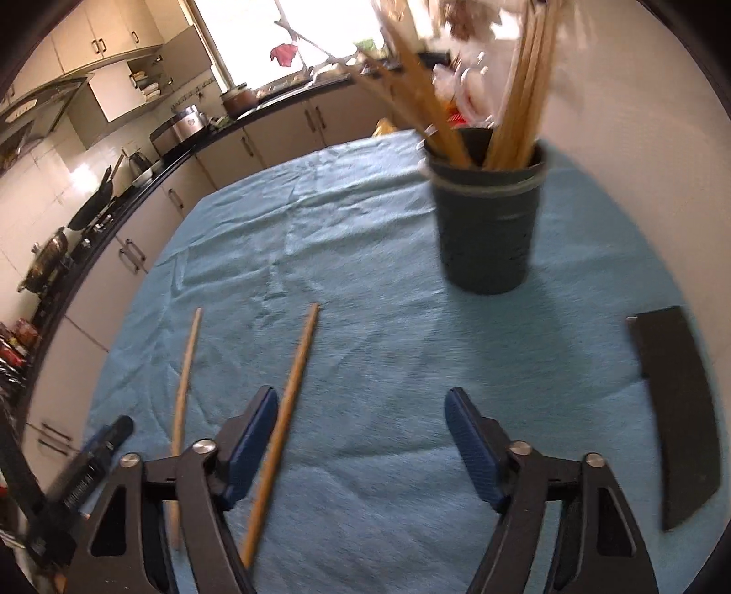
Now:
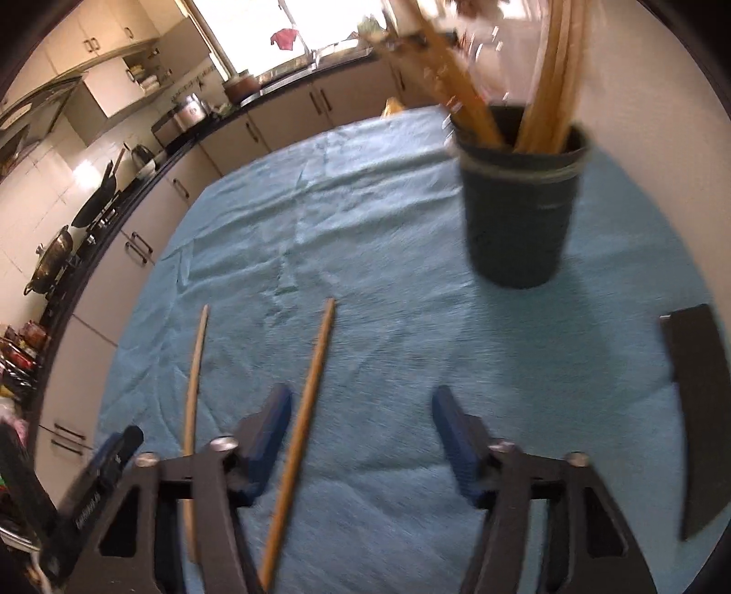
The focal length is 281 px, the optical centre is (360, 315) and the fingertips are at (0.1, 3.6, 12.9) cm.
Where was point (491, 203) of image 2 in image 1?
[457, 216]
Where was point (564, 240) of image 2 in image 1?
[528, 249]
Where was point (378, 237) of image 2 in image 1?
[360, 249]
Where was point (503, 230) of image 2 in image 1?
[469, 241]
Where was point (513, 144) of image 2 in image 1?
[481, 163]
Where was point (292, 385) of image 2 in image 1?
[276, 382]
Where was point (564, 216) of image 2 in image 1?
[527, 226]
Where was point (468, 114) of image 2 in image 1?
[441, 138]
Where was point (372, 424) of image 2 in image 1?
[348, 414]
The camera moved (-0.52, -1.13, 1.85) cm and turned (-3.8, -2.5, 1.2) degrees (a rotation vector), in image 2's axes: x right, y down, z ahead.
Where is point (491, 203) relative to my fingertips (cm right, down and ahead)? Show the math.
Same point in image 1: (457, 216)
Lens distortion: too large to triangulate
Depth by eye ≈ 12.0 cm
Right of the camera ≈ 6.5 cm
Down from the camera ≈ -5.6 cm
Offset = (right, down, depth) - fingertips = (6.5, -5.6, 12.0) - (0.1, 3.6, 12.9) = (6.4, -9.2, -0.9) cm
Between the fingers? no
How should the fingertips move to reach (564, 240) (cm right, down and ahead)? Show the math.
Same point in image 1: (528, 249)
Lens distortion: too large to triangulate
Depth by eye ≈ 12.9 cm
Right of the camera ≈ 12.0 cm
Down from the camera ≈ -4.5 cm
Offset = (right, down, depth) - fingertips = (12.0, -4.5, 12.9) - (0.1, 3.6, 12.9) = (11.9, -8.1, 0.0) cm
Between the fingers? no
